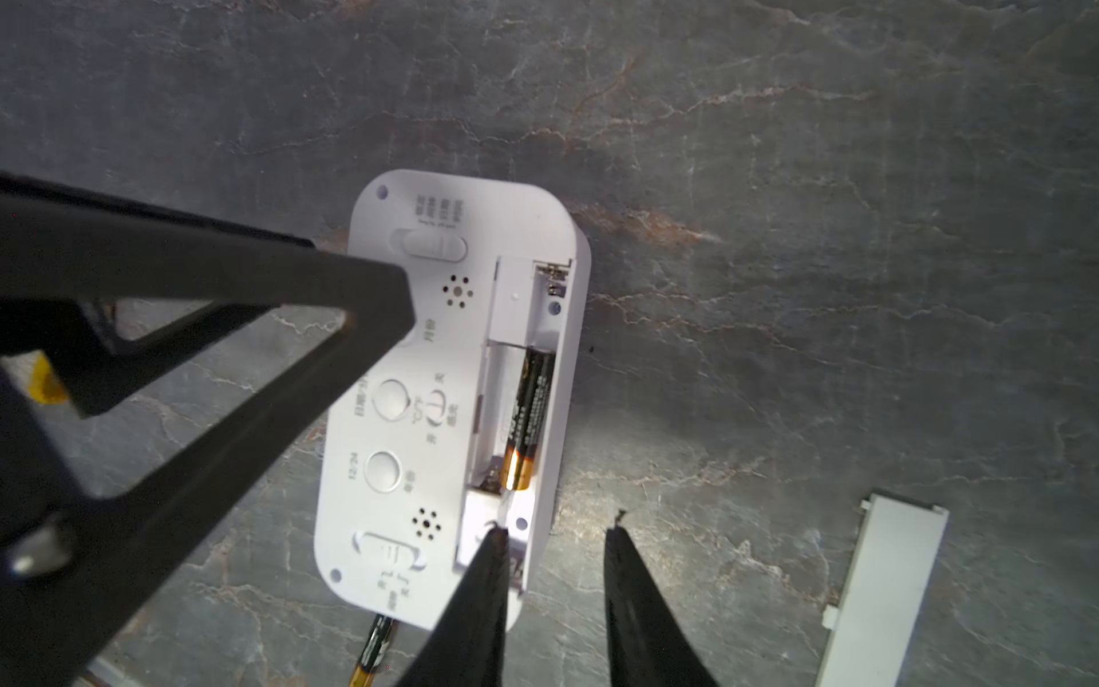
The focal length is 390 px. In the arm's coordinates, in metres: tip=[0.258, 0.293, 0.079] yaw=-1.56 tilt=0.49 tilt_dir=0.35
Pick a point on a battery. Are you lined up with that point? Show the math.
Battery: pixel (529, 417)
Spot straight below the gripper: (582, 462)
Error right in the picture ≈ -0.012 m
Error up in the picture ≈ 0.026 m
Picture right, in the arm's axes = (cos(yaw), sin(yaw)) = (cos(-1.56), sin(-1.56)) = (0.011, -1.000)
Picture up, in the arm's axes = (-sin(yaw), cos(yaw)) = (1.000, 0.011)
Move = error right × picture right + error up × picture up = -0.012 × (0.011, -1.000) + 0.026 × (1.000, 0.011) = (0.026, 0.012) m
New position = tip + move = (0.258, 0.293) + (0.026, 0.012) = (0.284, 0.305) m
Length of the move = √(0.026² + 0.012²) = 0.029 m
Lined up (within 0.02 m)? 0.029 ≥ 0.02, so no
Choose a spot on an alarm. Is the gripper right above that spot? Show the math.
Alarm: pixel (416, 386)
Spot straight below the gripper: (582, 462)
Error right in the picture ≈ -0.048 m
Error up in the picture ≈ 0.035 m
Picture right, in the arm's axes = (cos(yaw), sin(yaw)) = (cos(-1.56), sin(-1.56)) = (0.011, -1.000)
Picture up, in the arm's axes = (-sin(yaw), cos(yaw)) = (1.000, 0.011)
Move = error right × picture right + error up × picture up = -0.048 × (0.011, -1.000) + 0.035 × (1.000, 0.011) = (0.034, 0.048) m
New position = tip + move = (0.258, 0.293) + (0.034, 0.048) = (0.292, 0.341) m
Length of the move = √(0.034² + 0.048²) = 0.059 m
Lined up (within 0.02 m)? 0.059 ≥ 0.02, so no
